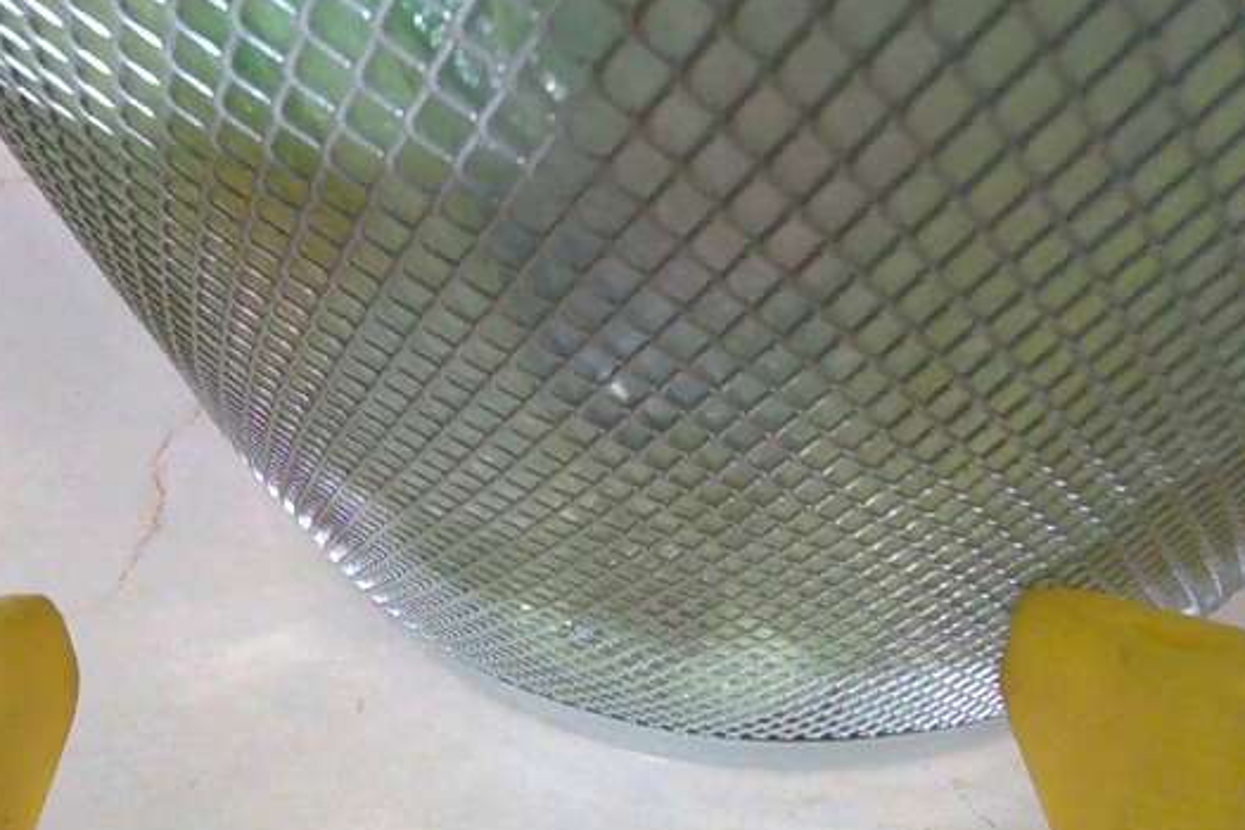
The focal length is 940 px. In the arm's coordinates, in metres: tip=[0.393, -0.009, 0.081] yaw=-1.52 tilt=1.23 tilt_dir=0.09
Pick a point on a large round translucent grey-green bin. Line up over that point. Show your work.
Large round translucent grey-green bin: pixel (707, 202)
Going straight down, the gripper lands at: (586, 828)
Gap right in the picture ≈ 0.017 m
Gap up in the picture ≈ 0.004 m
Picture right, in the arm's axes = (cos(yaw), sin(yaw)) = (cos(-1.52), sin(-1.52)) = (0.051, -0.999)
Picture up, in the arm's axes = (-sin(yaw), cos(yaw)) = (0.999, 0.051)
Move = gap right × picture right + gap up × picture up = 0.017 × (0.051, -0.999) + 0.004 × (0.999, 0.051) = (0.005, -0.017) m
Goal = tip + move = (0.393, -0.009) + (0.005, -0.017) = (0.398, -0.026) m
Distance to move = √(0.005² + (-0.017)²) = 0.018 m
Lined up before moving (within 0.02 m)? 0.018 < 0.02, so yes
